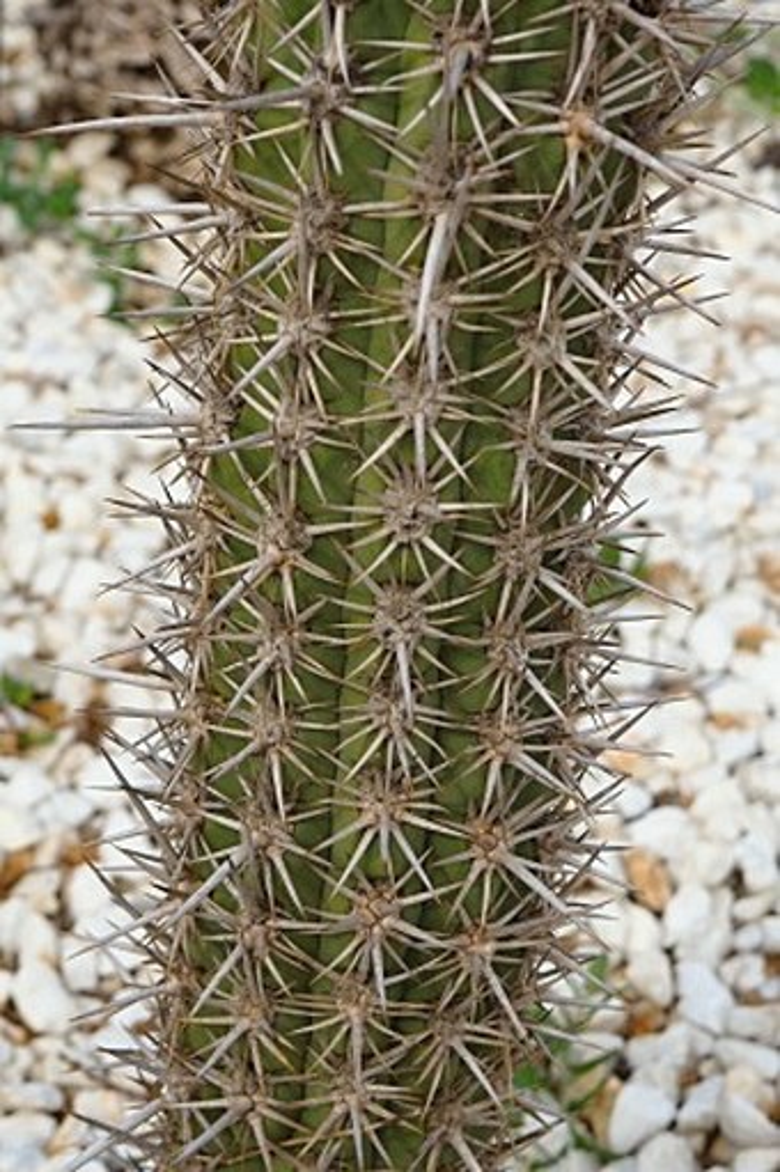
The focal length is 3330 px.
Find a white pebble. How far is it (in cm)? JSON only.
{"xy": [638, 1115], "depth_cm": 104.6}
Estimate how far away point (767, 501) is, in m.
1.326
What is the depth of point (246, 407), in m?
0.783
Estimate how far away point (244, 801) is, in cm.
80.8
